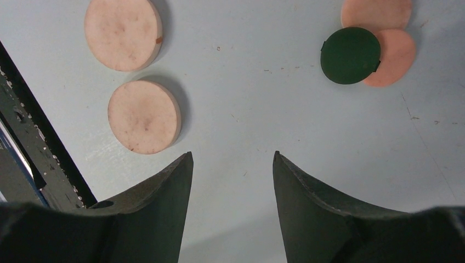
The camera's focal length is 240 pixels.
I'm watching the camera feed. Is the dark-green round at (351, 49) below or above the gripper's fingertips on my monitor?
above

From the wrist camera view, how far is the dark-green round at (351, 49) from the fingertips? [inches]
6.2 in

